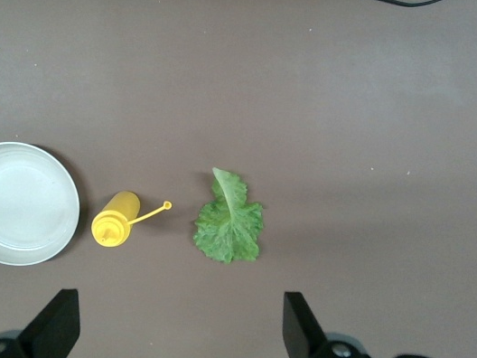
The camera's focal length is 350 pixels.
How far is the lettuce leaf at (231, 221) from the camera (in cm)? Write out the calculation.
Physical span: about 13.7 cm
Edge pixels: (219, 261), (244, 183)
Apparent span = sqrt((244 - 219)^2 + (261 - 183)^2) = 82 px
Depth = focal length * physical span / apparent span = 350 * 13.7 / 82 = 58.5 cm
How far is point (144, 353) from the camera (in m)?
0.615
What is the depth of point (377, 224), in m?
0.599
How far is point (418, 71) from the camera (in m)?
0.565
